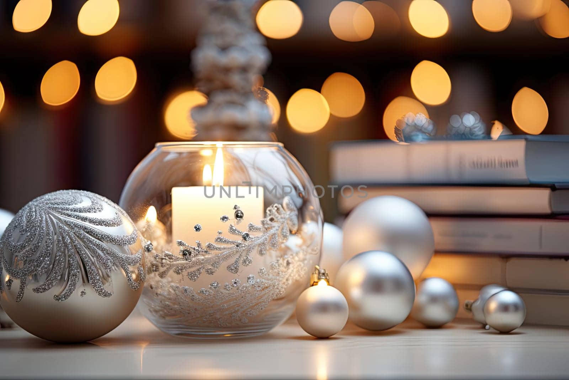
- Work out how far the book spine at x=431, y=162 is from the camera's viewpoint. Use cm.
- 81.7cm.
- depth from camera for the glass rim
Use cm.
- 69.9cm.
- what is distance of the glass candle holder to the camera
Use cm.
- 67.6cm.
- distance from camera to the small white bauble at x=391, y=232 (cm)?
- 77.4cm.
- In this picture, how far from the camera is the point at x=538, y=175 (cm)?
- 76.5cm.
